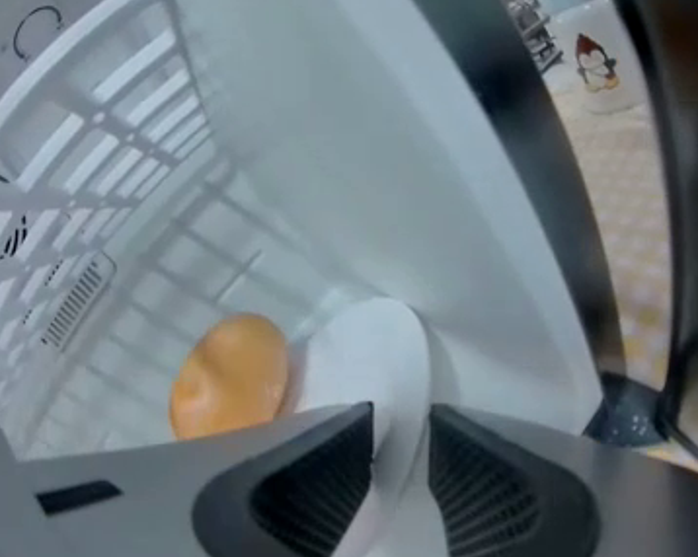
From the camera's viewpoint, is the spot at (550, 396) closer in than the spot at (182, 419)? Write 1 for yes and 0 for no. 1
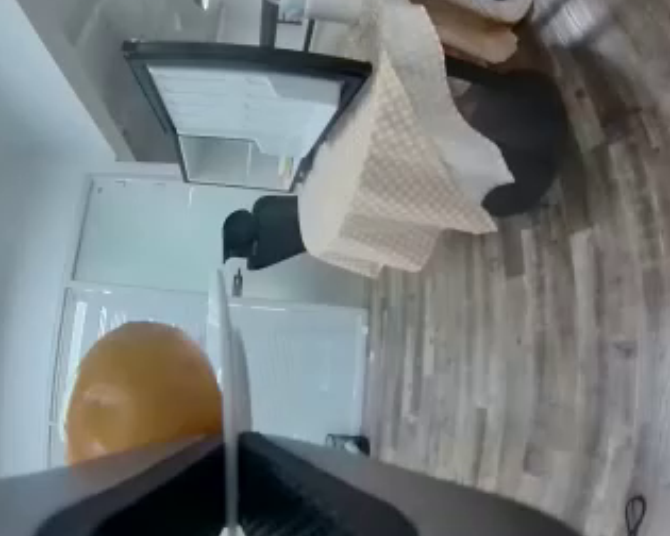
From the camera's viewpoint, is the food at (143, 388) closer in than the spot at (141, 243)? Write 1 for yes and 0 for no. 1
